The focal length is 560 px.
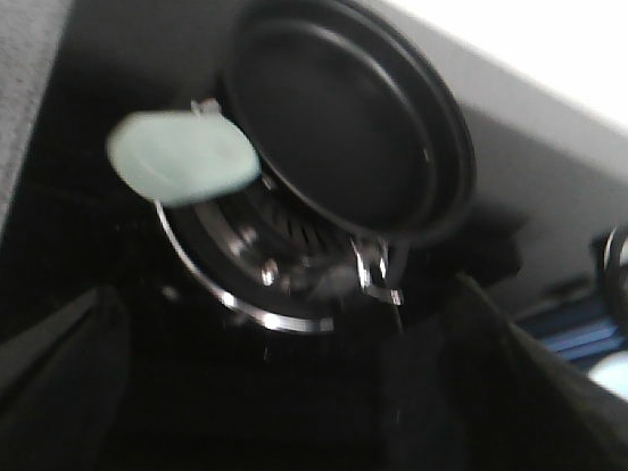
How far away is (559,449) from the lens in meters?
0.079

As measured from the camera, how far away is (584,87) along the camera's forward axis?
67.6 centimetres

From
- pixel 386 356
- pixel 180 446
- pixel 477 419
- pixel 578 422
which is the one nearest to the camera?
pixel 578 422

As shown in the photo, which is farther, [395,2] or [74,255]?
[395,2]

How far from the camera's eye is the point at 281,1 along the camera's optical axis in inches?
11.77

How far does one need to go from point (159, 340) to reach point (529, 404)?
22.1 cm

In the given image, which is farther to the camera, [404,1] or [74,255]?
[404,1]

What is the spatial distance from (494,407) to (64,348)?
69mm

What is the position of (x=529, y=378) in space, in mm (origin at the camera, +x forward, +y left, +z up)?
(86, -32, -21)

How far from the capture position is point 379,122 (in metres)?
0.342

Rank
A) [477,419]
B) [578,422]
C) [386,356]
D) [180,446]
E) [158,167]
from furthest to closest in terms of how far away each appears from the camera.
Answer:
[386,356], [180,446], [158,167], [477,419], [578,422]

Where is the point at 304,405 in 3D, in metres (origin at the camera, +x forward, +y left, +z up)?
(0.306, 0.005, -0.091)

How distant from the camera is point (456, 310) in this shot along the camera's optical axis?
11.0cm

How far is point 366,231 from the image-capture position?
26.1 cm

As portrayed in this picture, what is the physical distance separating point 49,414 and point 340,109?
27.1 cm

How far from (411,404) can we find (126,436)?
0.170m

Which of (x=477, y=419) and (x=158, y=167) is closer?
(x=477, y=419)

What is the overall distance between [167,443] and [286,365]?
0.075m

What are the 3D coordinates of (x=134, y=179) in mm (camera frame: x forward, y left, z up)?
(176, 57, 18)

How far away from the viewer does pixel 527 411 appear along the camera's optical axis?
8.6cm

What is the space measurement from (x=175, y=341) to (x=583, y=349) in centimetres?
32.7

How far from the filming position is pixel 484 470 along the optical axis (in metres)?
0.095

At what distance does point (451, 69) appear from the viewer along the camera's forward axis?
1.869ft
